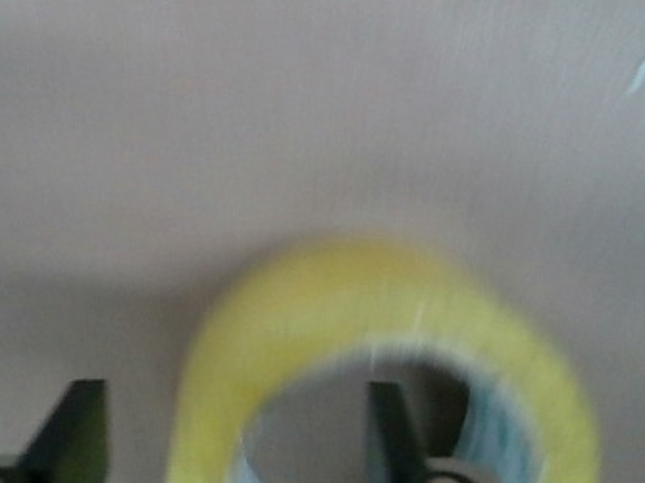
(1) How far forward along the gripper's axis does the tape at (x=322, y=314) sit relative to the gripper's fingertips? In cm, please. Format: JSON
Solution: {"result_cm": 2.3}
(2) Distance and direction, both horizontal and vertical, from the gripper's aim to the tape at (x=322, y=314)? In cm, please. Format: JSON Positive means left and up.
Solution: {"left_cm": -2.0, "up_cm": 2.3}
